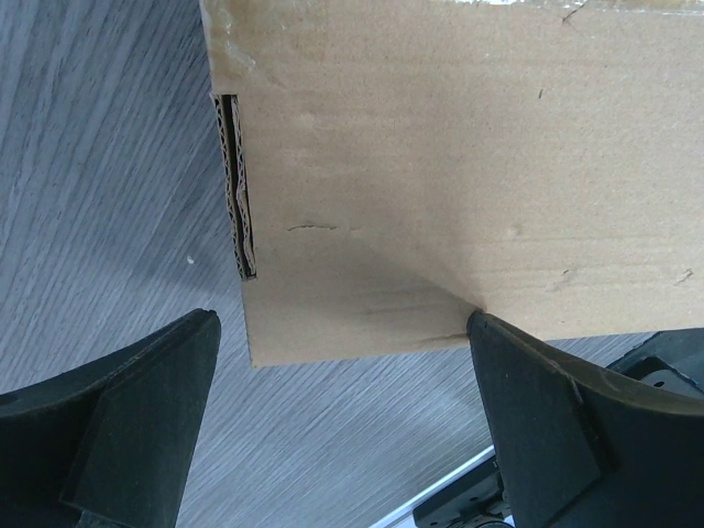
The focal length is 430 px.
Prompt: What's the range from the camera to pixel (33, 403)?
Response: 2.7 inches.

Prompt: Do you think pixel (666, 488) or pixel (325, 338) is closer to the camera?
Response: Pixel (666, 488).

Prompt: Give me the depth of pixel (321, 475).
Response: 10.3 inches.

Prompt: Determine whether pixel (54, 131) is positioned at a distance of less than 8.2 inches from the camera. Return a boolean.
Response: True

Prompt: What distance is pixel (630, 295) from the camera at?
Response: 5.9 inches.

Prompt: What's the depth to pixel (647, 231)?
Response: 5.2 inches.

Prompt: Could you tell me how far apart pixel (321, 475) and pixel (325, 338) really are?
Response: 6.4 inches.

